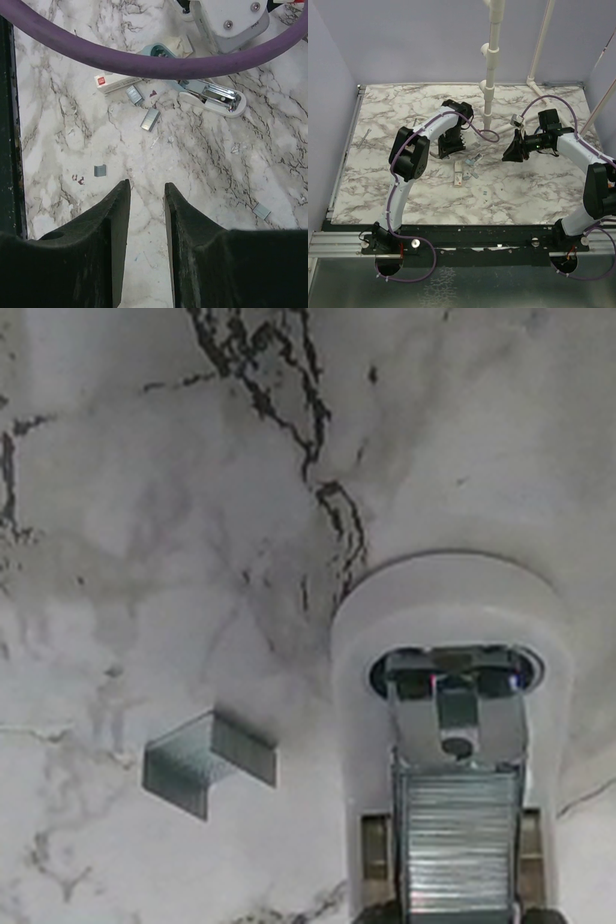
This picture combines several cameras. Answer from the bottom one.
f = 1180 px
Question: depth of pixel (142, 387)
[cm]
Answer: 11.5

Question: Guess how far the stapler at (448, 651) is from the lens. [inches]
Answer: 5.2

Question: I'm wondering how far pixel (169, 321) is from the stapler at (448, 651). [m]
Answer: 0.046

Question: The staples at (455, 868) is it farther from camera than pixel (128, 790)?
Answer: no

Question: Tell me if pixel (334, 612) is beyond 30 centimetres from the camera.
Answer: no

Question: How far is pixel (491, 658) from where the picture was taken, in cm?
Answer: 13.2

